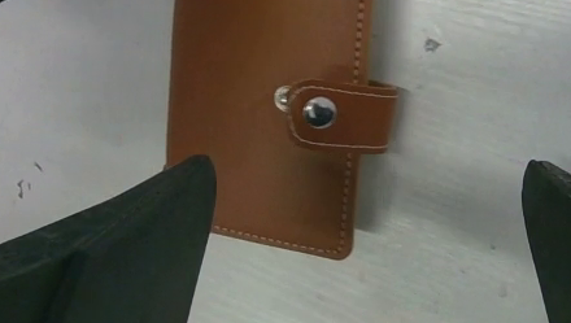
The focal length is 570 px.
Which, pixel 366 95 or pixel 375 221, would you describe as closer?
pixel 366 95

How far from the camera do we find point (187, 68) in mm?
205

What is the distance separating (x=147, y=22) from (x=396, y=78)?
105 millimetres

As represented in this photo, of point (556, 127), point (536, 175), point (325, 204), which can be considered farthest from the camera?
point (325, 204)

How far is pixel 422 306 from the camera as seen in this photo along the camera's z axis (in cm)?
20.2

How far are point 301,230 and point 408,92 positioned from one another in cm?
5.9

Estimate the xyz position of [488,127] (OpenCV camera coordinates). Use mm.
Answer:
(67, -11, 178)

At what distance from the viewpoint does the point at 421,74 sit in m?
0.184

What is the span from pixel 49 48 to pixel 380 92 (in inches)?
6.14

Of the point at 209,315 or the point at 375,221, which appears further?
the point at 209,315

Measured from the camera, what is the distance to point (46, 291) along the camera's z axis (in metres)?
0.081

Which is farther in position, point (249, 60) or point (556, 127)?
point (249, 60)

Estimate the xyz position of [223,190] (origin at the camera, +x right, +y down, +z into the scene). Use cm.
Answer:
(-2.1, 1.0, 20.7)

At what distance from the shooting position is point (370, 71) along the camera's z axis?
0.192 m

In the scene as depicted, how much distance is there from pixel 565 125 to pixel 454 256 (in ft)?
0.193

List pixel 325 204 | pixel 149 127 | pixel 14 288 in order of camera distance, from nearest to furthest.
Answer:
pixel 14 288 < pixel 325 204 < pixel 149 127

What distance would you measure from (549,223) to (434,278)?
8.1cm

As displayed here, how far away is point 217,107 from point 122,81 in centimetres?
6.1

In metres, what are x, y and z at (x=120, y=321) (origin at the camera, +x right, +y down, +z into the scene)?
(-0.027, 0.026, 0.103)

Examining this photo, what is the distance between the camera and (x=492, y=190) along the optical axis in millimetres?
182

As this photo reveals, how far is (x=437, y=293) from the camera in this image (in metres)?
0.199

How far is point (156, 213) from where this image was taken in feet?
0.380

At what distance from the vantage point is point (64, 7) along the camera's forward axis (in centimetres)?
24.9
